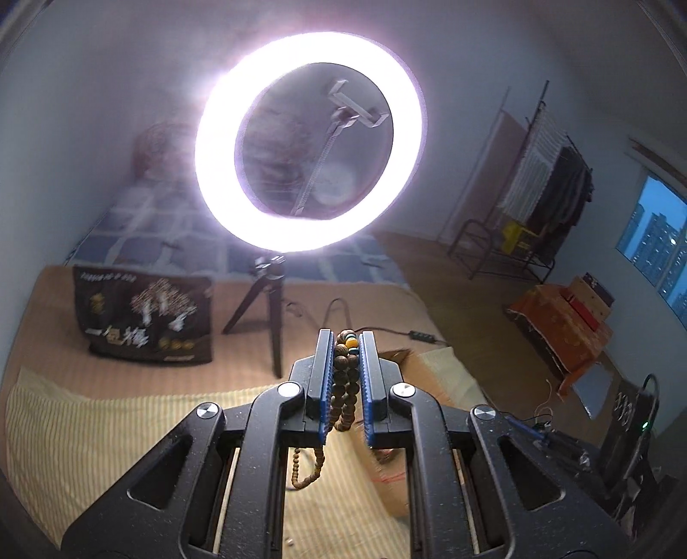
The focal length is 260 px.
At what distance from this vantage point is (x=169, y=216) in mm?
662

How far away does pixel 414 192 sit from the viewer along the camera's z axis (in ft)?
6.097

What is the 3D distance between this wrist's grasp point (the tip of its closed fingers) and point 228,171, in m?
0.187

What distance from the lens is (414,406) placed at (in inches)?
2.66

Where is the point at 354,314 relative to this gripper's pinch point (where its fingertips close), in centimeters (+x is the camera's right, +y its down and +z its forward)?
(2.3, 6.1, 45.7)

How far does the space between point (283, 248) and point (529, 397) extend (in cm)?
132.5

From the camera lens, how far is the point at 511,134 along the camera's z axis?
1.711m

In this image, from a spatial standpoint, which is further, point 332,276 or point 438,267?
point 438,267

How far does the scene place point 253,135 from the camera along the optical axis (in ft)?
0.693

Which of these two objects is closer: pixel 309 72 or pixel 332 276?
pixel 309 72

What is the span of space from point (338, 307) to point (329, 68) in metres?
0.478

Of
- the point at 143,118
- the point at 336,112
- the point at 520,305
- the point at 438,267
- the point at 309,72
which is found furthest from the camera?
the point at 438,267

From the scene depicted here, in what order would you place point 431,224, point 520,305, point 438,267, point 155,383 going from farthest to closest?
1. point 431,224
2. point 438,267
3. point 520,305
4. point 155,383

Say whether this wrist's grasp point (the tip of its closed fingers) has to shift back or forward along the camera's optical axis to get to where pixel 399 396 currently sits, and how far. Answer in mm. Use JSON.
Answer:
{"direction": "back", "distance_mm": 57}

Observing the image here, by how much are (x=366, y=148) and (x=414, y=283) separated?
1.263 m

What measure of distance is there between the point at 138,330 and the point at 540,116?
2258mm

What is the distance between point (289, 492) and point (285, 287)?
425 millimetres

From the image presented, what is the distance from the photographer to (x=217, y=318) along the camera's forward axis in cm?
44.8

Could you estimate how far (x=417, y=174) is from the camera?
1.765 m

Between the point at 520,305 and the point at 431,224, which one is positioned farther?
the point at 431,224

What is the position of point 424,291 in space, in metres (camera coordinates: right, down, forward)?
(0.448, 0.111, 1.437)

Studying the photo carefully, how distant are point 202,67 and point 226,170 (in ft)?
2.984

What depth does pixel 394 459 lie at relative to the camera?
32.3 centimetres

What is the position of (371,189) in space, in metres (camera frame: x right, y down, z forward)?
(0.035, -0.104, 0.324)

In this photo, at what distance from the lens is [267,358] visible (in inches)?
16.62

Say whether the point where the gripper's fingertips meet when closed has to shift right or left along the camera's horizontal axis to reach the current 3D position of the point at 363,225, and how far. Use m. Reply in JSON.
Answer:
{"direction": "right", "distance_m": 0.026}

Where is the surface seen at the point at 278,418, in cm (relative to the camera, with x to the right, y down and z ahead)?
(-1.8, 4.1, 6.5)
